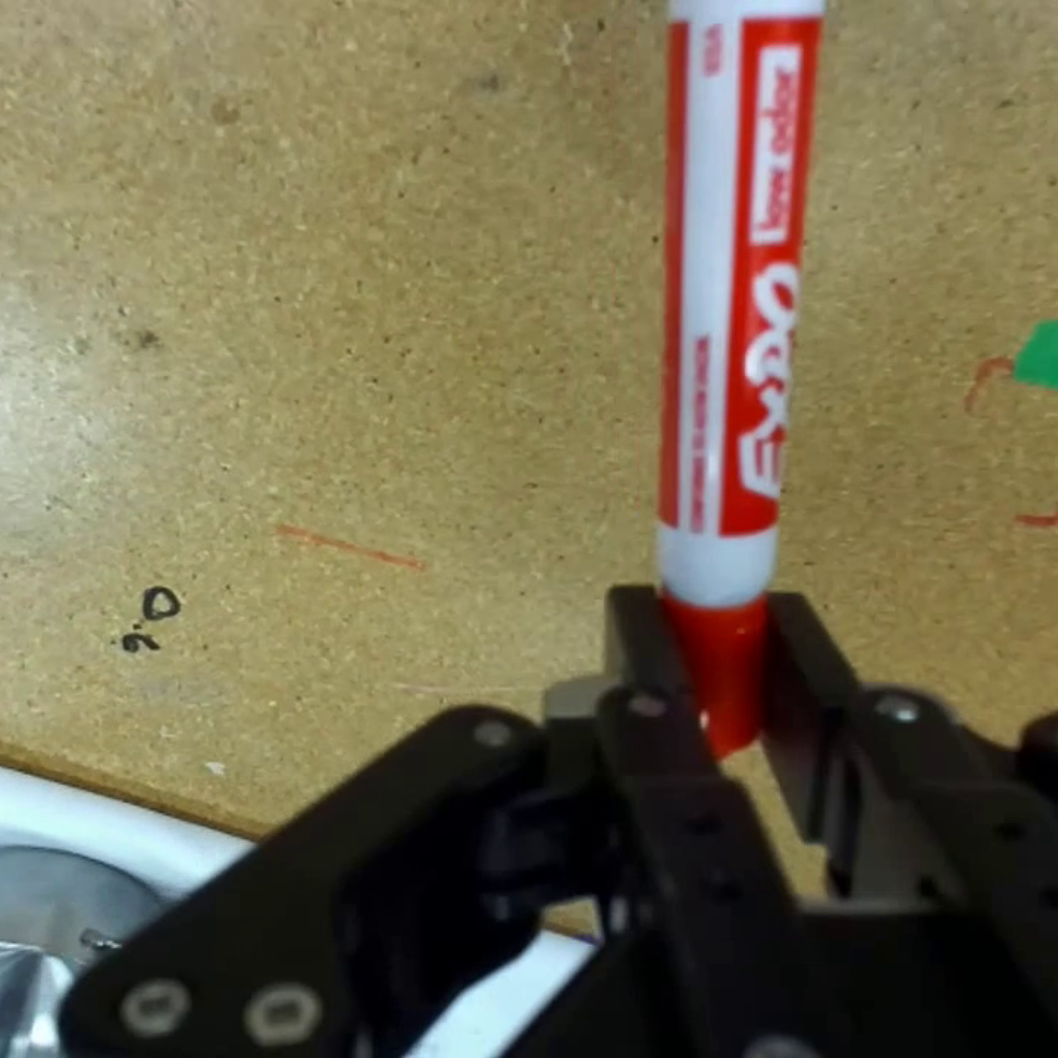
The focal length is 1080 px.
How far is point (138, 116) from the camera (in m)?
0.300
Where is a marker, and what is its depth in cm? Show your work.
Pixel: (735, 296)
Opposite edges: (664, 372), (790, 380)
Size in pixels = √((790 − 664)² + (380 − 372)²) = 126 px
Actual size ≈ 1.7 cm
Distance from the camera = focal length × actual size ÷ size in pixels = 1080 × 1.7 ÷ 126 = 14.6 cm
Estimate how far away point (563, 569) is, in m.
0.383
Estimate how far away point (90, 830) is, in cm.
39.9
